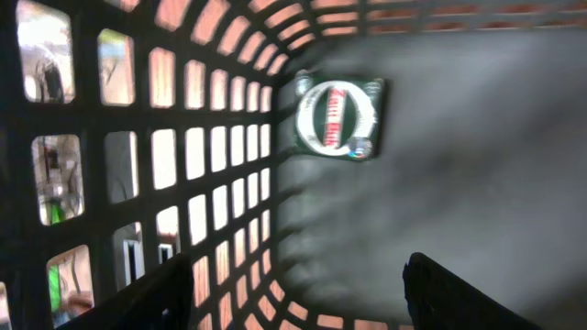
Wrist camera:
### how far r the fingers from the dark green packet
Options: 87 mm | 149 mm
149 mm

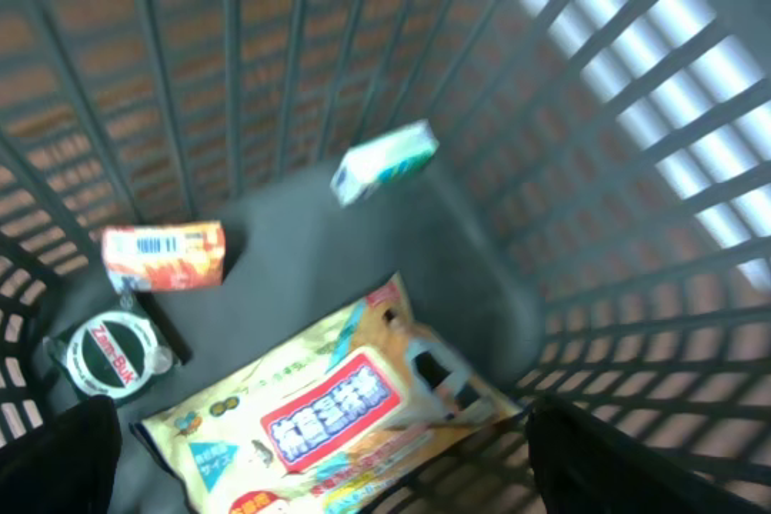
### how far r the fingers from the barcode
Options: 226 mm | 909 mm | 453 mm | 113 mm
226 mm

